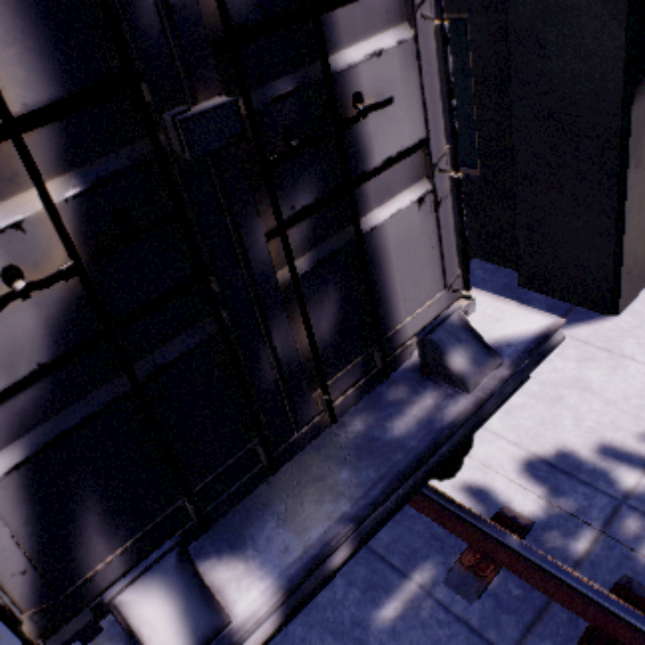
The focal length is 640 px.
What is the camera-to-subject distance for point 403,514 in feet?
14.3

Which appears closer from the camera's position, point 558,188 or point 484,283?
point 558,188

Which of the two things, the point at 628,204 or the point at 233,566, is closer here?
the point at 233,566

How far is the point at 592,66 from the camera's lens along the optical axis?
438 cm

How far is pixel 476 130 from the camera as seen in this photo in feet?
18.6

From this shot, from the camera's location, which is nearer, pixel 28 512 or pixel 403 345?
pixel 28 512

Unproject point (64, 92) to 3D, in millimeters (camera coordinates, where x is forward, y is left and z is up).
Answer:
(1765, 726, 654)

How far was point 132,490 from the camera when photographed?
7.91ft

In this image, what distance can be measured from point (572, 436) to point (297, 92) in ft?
11.0

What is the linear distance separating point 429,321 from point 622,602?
1.77 metres

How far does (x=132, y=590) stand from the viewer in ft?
7.57

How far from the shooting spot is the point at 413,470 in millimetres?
2765

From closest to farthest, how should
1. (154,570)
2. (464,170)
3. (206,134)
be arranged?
(206,134)
(154,570)
(464,170)

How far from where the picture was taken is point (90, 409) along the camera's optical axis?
2184 mm

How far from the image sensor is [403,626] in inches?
148

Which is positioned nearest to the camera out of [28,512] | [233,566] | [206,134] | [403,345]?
[206,134]

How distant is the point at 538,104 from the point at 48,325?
4.19m

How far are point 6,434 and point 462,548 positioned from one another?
2953mm

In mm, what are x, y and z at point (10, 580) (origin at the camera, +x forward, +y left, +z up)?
(2181, 1031, -846)

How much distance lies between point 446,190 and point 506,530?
6.88ft

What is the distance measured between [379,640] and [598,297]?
3351 mm

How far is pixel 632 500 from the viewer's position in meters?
4.08

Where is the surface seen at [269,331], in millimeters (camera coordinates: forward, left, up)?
(2595, 211, -27)
